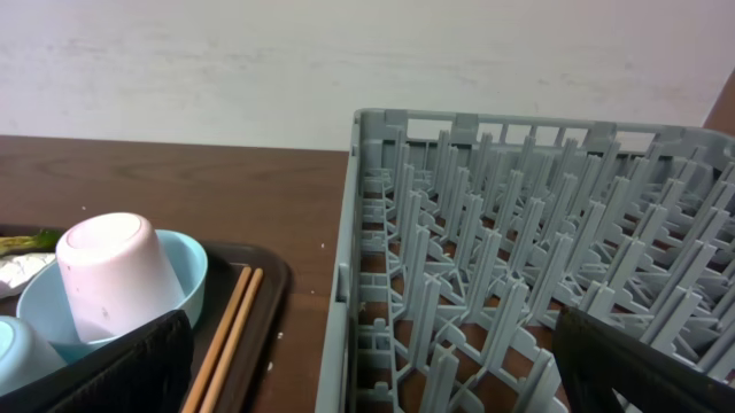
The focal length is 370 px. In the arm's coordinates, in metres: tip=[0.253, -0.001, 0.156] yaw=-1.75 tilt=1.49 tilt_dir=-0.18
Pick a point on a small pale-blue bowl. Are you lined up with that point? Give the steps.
Small pale-blue bowl: at (44, 311)
Going straight down, the gripper lands: below the image
Gap right in the image ≈ -0.219 m
Gap up in the image ≈ 0.120 m
Image right, in the arm's axes = (cos(yaw), sin(yaw)) = (cos(-1.75), sin(-1.75)) = (-0.178, -0.984)
Image up, in the arm's axes = (-sin(yaw), cos(yaw)) = (0.984, -0.178)
Move = gap right × image right + gap up × image up = -0.219 × (-0.178, -0.984) + 0.120 × (0.984, -0.178) = (0.157, 0.194) m
Target = tip + move = (0.253, -0.001) + (0.157, 0.194) = (0.410, 0.193) m
Distance to move = √(0.157² + 0.194²) = 0.250 m
Lined up (within 0.02 m)? 0.250 ≥ 0.02, so no
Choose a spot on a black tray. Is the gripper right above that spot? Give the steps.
Black tray: at (231, 256)
Going straight down, the gripper lands: below the image
Gap right in the image ≈ -0.128 m
Gap up in the image ≈ 0.229 m
Image right, in the arm's axes = (cos(yaw), sin(yaw)) = (cos(-1.75), sin(-1.75)) = (-0.178, -0.984)
Image up, in the arm's axes = (-sin(yaw), cos(yaw)) = (0.984, -0.178)
Move = gap right × image right + gap up × image up = -0.128 × (-0.178, -0.984) + 0.229 × (0.984, -0.178) = (0.248, 0.085) m
Target = tip + move = (0.253, -0.001) + (0.248, 0.085) = (0.501, 0.084) m
Distance to move = √(0.248² + 0.085²) = 0.262 m
Lined up (within 0.02 m)? 0.262 ≥ 0.02, so no
